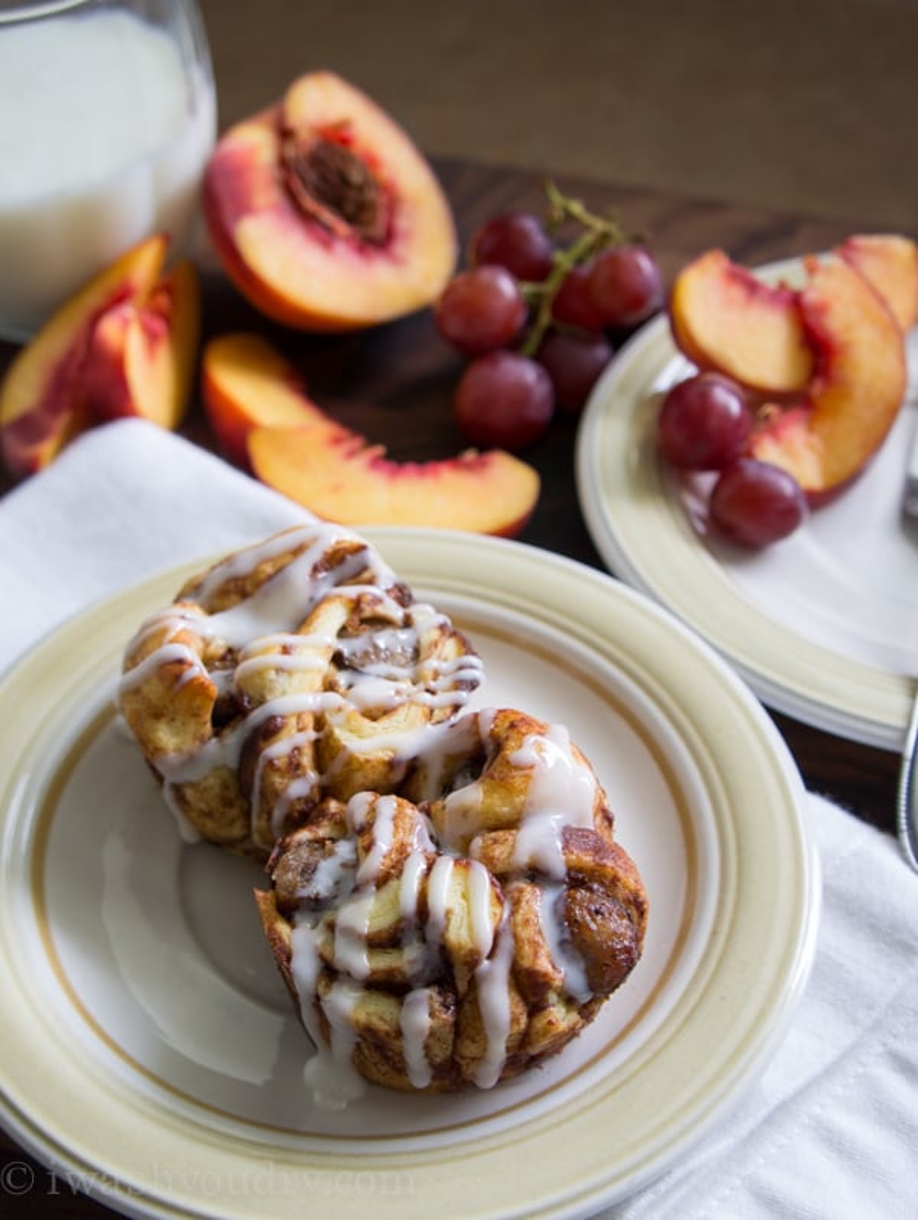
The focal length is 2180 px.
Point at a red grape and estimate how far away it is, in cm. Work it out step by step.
Position in the image: (504, 401)
Edge pixels: (456, 419), (550, 382)
Size in pixels = sqrt((550 - 456)^2 + (419 - 382)^2) = 101 px
Physical size: about 2.6 cm
Depth = focal length * physical size / size in pixels = 2180 * 2.6 / 101 = 56.1 cm
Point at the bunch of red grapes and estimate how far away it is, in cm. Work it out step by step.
Position in the image: (542, 315)
Edge pixels: (468, 438), (603, 217)
Size in pixels = sqrt((603 - 468)^2 + (438 - 217)^2) = 259 px
Physical size: about 7.0 cm
Depth = focal length * physical size / size in pixels = 2180 * 7.0 / 259 = 58.9 cm
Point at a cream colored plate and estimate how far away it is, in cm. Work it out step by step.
Position in the image: (779, 592)
Edge pixels: (591, 399), (912, 693)
Size in pixels = sqrt((912 - 591)^2 + (693 - 399)^2) = 435 px
Physical size: about 10.6 cm
Depth = focal length * physical size / size in pixels = 2180 * 10.6 / 435 = 53.1 cm
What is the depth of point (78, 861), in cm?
45.4
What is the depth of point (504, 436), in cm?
57.5
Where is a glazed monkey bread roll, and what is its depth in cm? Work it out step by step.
Position in the image: (458, 911)
Edge pixels: (314, 1040), (598, 783)
Size in pixels = sqrt((598 - 314)^2 + (1040 - 783)^2) = 383 px
Physical size: about 7.1 cm
Depth = focal length * physical size / size in pixels = 2180 * 7.1 / 383 = 40.4 cm
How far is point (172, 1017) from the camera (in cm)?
43.1
